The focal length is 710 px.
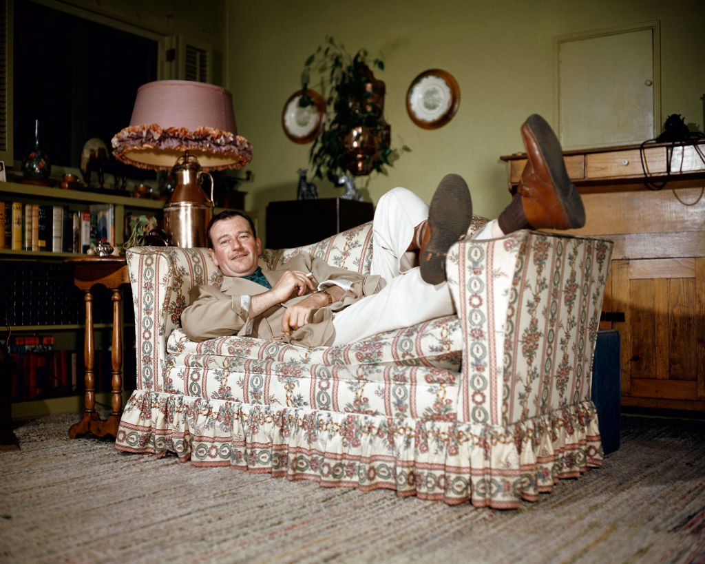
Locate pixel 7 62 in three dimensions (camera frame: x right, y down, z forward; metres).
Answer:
(-1.88, -1.20, 3.85)

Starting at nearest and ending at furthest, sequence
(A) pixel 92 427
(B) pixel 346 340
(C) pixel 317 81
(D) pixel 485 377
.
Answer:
1. (D) pixel 485 377
2. (B) pixel 346 340
3. (A) pixel 92 427
4. (C) pixel 317 81

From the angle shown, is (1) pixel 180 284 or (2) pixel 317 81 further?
(2) pixel 317 81

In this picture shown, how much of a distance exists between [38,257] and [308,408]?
2.28 meters

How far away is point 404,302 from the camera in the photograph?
2.14 metres

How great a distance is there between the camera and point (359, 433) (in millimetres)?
2047

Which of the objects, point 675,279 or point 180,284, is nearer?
point 180,284

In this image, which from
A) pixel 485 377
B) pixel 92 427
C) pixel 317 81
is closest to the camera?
pixel 485 377

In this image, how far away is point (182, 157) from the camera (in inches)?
125

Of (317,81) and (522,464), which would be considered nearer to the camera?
(522,464)

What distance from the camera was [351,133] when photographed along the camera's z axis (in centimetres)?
432

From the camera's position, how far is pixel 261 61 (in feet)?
16.3

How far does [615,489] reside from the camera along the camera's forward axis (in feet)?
6.64

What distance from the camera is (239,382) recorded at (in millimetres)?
2316

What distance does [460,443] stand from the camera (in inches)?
73.3

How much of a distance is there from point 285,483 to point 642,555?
1017mm

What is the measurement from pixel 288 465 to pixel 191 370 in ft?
1.73

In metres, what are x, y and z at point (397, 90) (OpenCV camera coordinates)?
(0.28, -1.18, 4.36)

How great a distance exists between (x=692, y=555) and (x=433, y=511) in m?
0.60

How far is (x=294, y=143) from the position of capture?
189 inches

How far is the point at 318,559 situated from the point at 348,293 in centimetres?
113

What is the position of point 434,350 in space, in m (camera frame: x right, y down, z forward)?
(0.23, 0.19, 1.95)

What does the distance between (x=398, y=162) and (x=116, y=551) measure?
10.5ft
